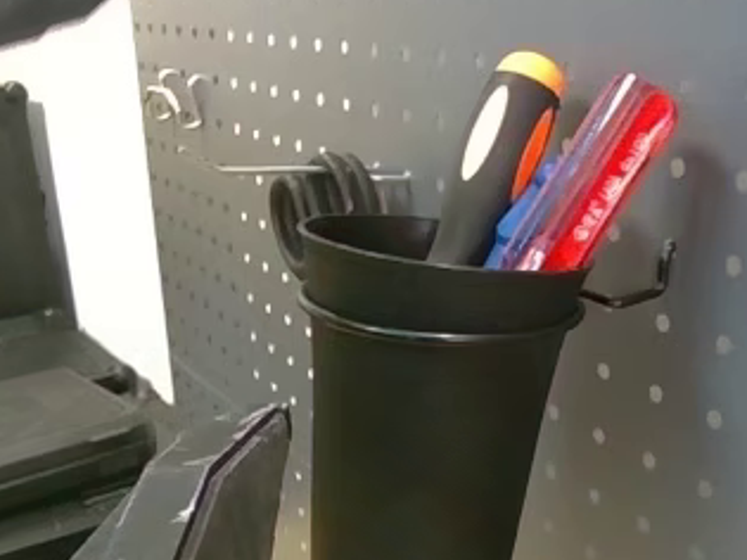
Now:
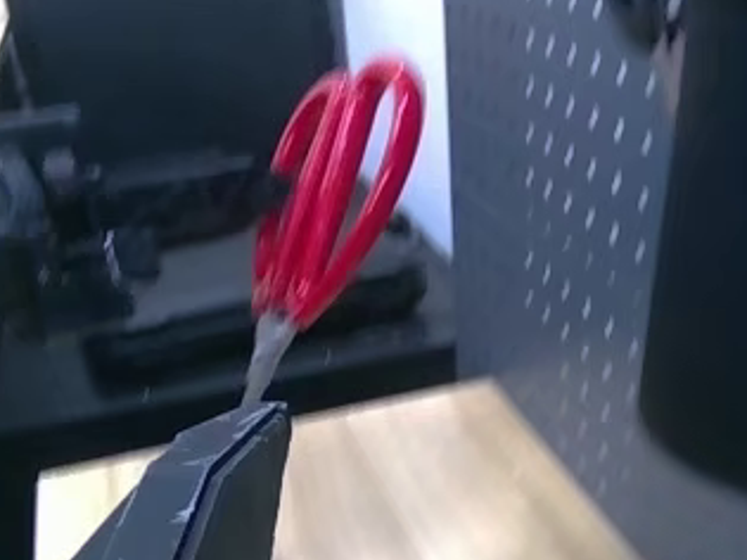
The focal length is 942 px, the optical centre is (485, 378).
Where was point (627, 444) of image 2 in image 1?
out of view
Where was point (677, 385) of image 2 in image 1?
out of view
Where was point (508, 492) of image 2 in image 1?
out of view
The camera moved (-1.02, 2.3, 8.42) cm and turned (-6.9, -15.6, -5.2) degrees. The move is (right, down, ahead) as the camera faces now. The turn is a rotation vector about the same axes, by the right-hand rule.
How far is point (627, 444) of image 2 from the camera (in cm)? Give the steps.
In image 1: out of view, so can't triangulate
Depth by eye ≈ 46.6 cm
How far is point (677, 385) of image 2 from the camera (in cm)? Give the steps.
In image 1: out of view, so can't triangulate
Depth by eye ≈ 20.0 cm
